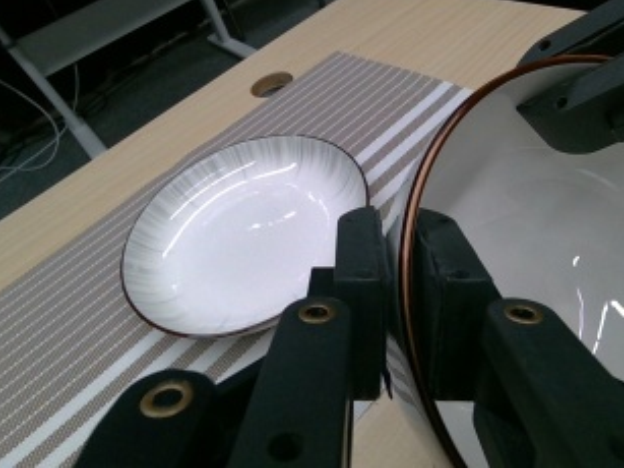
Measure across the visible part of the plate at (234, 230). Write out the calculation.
True size ~ 17.8 cm
Edge pixels: (153, 322), (330, 145)
Size in pixels = sqrt((330 - 153)**2 + (322 - 145)**2) = 250 px
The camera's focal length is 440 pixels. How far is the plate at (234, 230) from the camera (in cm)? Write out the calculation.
Depth = focal length * true size / size in pixels = 440 * 17.8 / 250 = 31.3 cm
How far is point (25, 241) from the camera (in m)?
0.403
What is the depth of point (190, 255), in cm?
33.3
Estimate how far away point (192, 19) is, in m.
2.213
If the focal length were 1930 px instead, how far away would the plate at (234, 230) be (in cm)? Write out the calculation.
Depth = focal length * true size / size in pixels = 1930 * 17.8 / 250 = 137.4 cm
